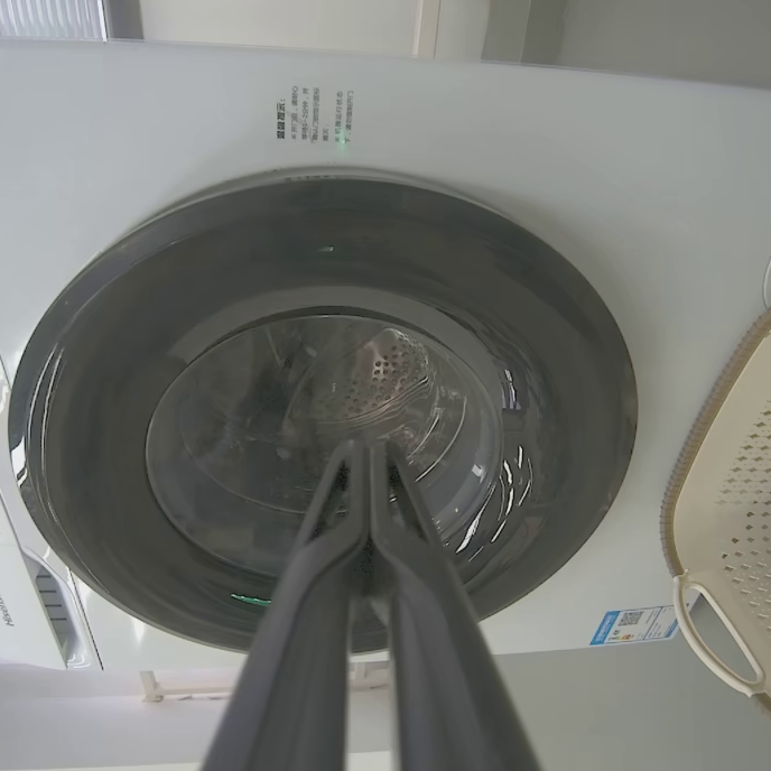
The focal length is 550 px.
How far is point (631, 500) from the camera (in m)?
0.542
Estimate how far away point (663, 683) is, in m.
0.748
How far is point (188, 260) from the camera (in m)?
0.330
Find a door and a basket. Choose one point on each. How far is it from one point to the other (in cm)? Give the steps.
Door: pixel (86, 334), depth ≈ 35.0 cm
Basket: pixel (758, 435), depth ≈ 48.6 cm
Gap across the image ≈ 53.8 cm
Depth gap = 48.6 - 35.0 = 13.6 cm
Straight-line distance = √(gap across the image² + depth gap²) = √(53.8² + 13.6²) = 55.5 cm
